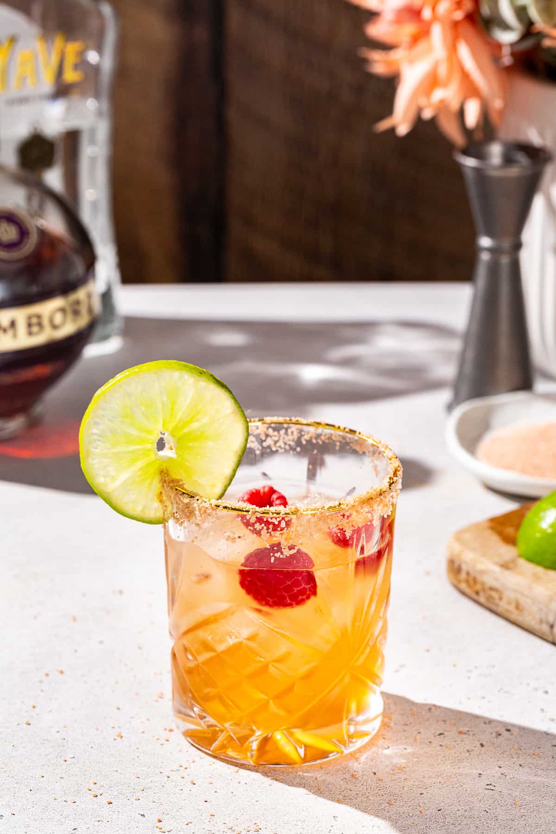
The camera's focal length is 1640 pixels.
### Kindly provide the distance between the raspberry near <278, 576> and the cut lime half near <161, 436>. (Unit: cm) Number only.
6.1

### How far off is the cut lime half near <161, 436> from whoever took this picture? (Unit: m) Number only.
0.546

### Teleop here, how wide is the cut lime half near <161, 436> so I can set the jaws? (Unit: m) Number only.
0.056

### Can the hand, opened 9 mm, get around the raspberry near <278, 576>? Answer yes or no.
No.

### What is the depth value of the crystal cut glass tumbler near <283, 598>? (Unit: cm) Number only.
53.3

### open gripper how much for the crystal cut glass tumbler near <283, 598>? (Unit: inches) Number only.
2.9

